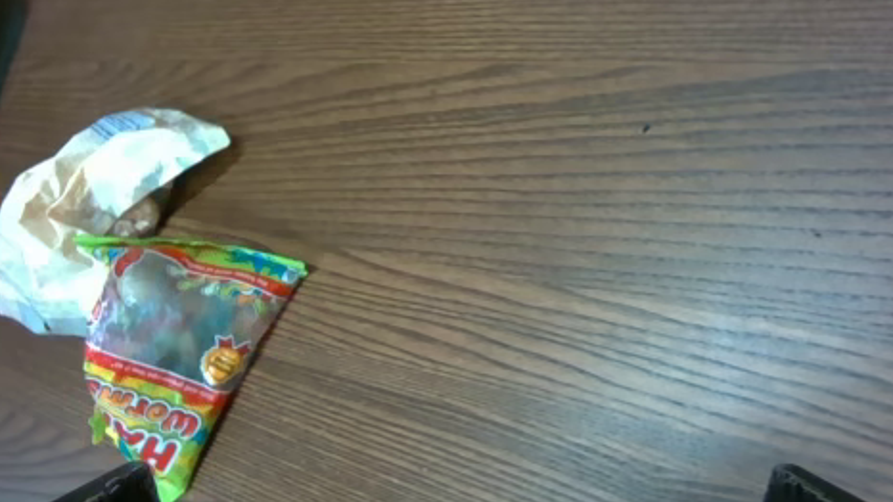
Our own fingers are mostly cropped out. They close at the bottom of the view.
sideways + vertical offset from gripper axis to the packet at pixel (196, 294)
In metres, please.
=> 0.154 meters to the left, then 0.094 meters down
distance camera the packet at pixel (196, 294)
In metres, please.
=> About 0.364 meters
